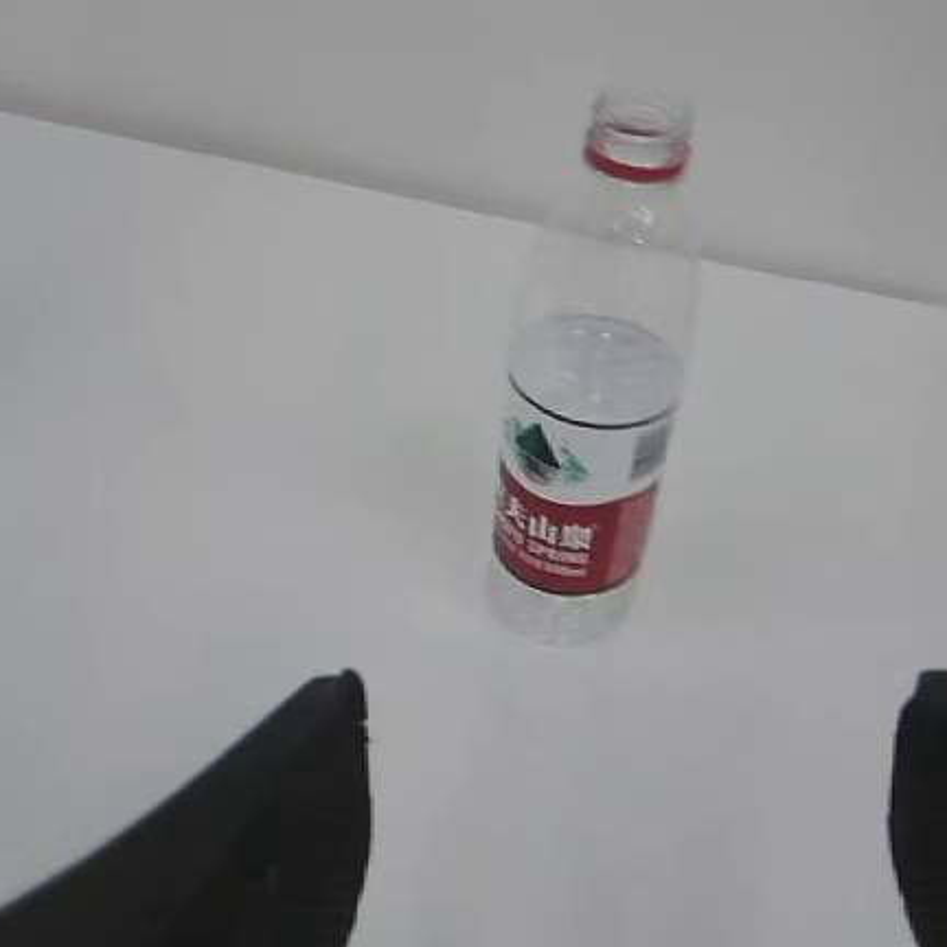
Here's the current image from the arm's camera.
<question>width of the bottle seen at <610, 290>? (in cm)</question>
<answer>6.0 centimeters</answer>
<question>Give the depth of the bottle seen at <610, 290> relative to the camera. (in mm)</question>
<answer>337 millimeters</answer>
